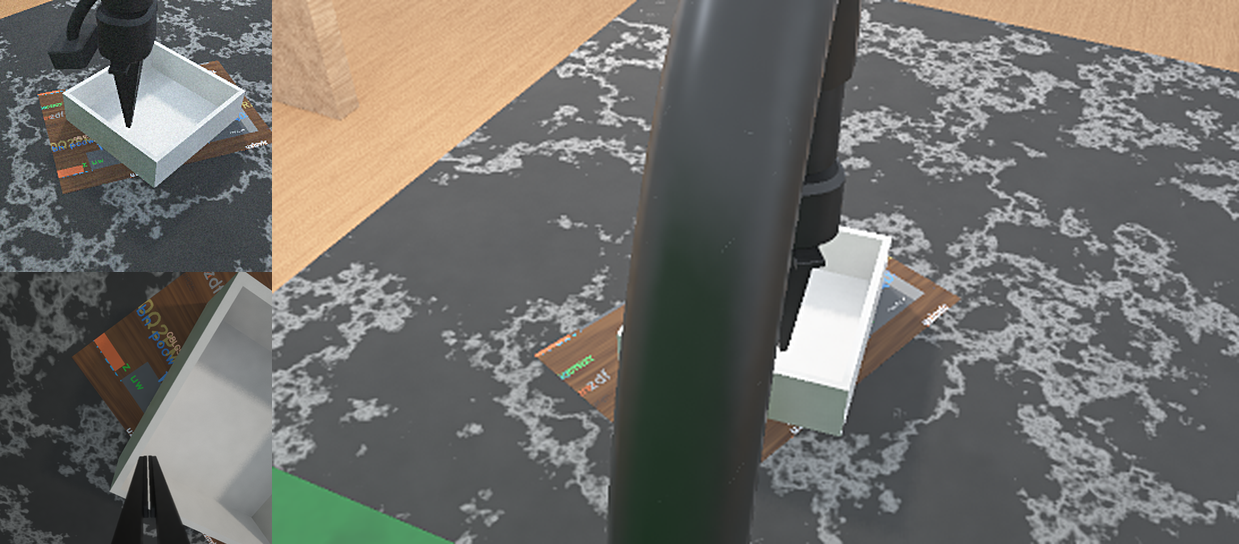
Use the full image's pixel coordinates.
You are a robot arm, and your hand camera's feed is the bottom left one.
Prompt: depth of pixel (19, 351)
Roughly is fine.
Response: 7 in

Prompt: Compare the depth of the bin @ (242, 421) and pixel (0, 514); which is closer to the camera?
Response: The bin @ (242, 421)

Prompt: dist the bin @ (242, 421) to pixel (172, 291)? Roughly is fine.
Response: 6 in

